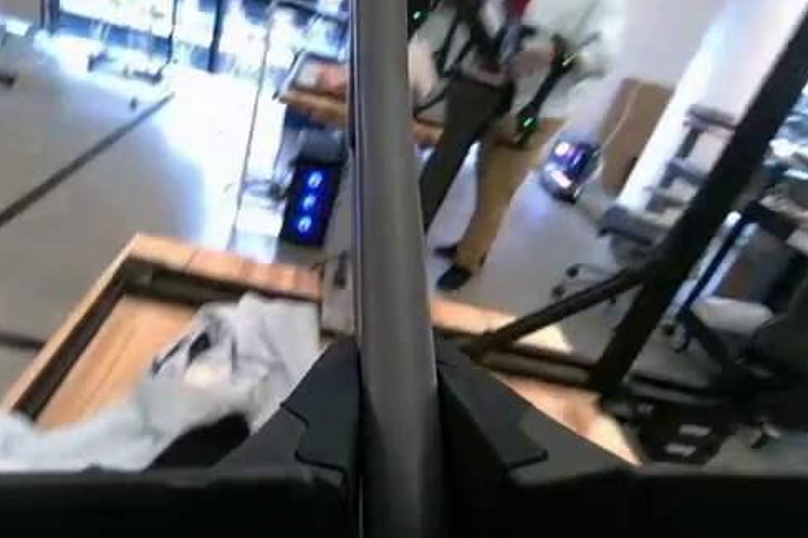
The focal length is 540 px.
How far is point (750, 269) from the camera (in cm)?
256.8
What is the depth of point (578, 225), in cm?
410.7
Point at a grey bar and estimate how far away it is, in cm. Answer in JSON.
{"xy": [401, 500], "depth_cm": 7.7}
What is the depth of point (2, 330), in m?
1.780
